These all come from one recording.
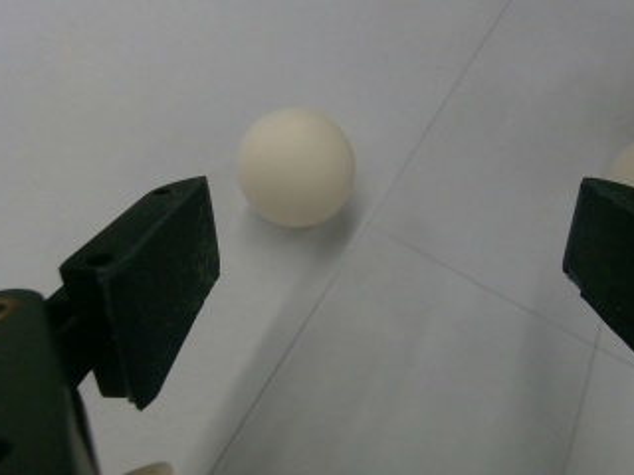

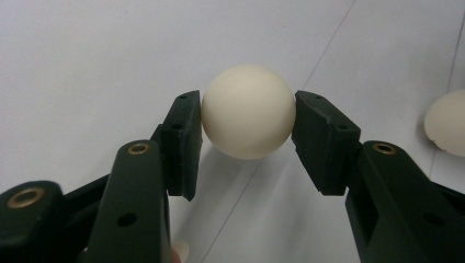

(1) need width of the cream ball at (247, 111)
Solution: 3.5 centimetres
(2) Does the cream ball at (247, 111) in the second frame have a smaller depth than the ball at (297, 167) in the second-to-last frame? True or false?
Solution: True
